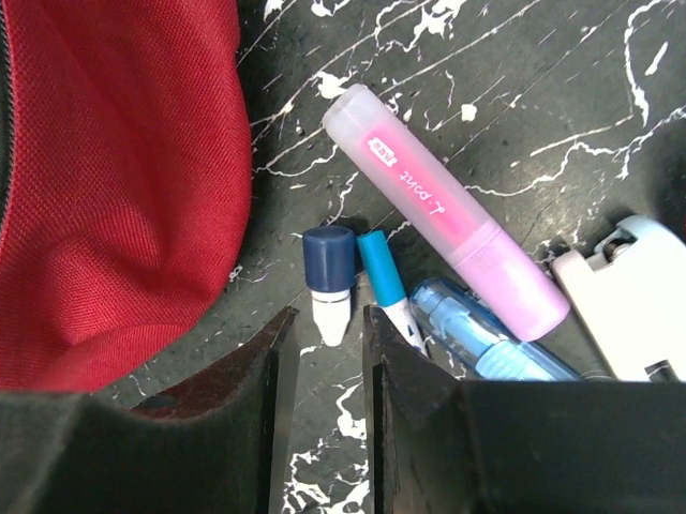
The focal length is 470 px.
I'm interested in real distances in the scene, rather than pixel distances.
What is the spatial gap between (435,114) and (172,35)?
0.319ft

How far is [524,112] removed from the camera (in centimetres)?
17.2

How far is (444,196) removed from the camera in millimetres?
171

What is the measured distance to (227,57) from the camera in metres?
0.157

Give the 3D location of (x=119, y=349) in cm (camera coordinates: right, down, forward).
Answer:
(-8.2, 3.4, 17.2)

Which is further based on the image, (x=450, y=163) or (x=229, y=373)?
(x=450, y=163)

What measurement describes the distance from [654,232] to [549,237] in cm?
3.8

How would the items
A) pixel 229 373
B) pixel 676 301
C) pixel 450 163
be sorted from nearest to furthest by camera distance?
pixel 229 373
pixel 676 301
pixel 450 163

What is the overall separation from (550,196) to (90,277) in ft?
0.532

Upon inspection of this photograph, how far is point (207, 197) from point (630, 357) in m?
0.158

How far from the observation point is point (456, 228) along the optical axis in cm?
17.2

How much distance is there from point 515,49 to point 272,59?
0.314 feet

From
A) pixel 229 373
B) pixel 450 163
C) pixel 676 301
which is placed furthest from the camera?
pixel 450 163

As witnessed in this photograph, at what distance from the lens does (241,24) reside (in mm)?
194

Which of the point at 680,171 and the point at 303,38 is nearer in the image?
the point at 680,171

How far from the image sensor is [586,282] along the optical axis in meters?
0.154

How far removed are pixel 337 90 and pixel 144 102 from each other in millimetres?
75

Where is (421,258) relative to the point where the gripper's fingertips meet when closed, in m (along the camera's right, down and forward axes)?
(0.037, -0.018, 0.044)

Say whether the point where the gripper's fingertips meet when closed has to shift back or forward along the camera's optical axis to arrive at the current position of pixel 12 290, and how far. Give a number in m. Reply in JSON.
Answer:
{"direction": "back", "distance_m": 0.024}

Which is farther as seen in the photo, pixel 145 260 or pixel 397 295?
pixel 397 295

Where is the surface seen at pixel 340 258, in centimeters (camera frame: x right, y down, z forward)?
(-0.1, 0.1, 18.6)

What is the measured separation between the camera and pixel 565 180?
173mm

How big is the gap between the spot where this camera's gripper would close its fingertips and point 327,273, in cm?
4.0

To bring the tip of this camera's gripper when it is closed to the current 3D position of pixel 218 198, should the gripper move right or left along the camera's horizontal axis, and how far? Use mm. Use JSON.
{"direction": "left", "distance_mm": 42}

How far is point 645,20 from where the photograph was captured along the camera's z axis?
0.512 ft

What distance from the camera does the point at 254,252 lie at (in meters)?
0.214

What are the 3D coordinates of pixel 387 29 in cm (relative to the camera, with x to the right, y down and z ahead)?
(1.7, -8.8, 17.9)
